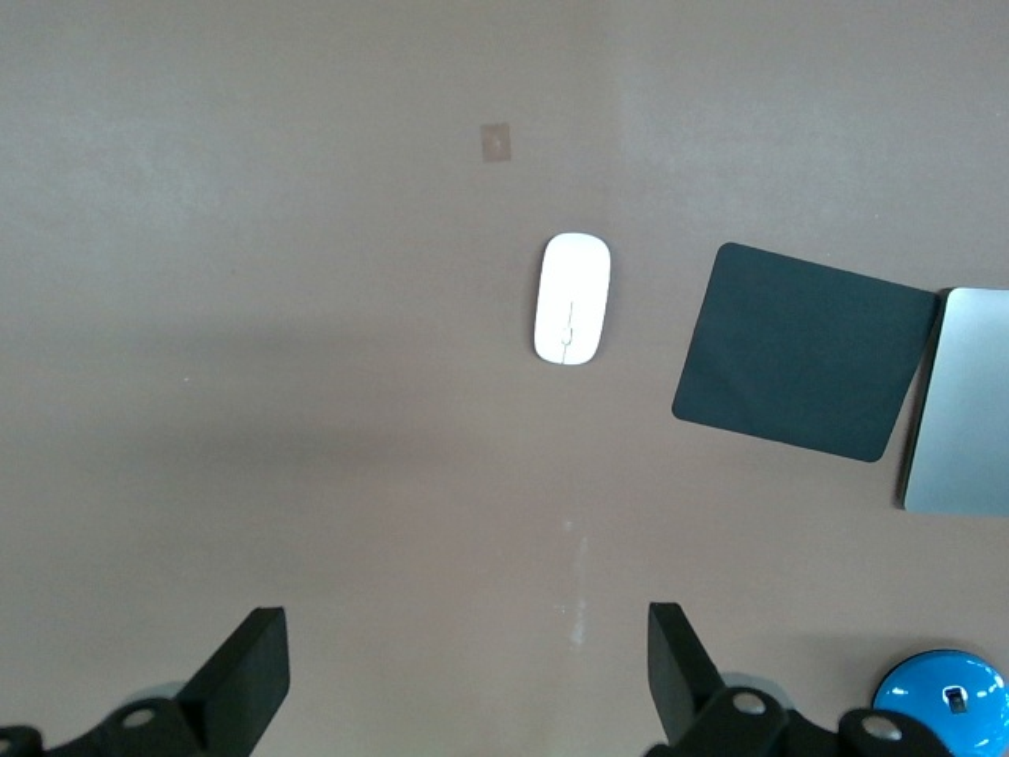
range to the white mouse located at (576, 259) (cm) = 51.8
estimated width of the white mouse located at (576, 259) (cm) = 5.7
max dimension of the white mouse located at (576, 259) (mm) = 111
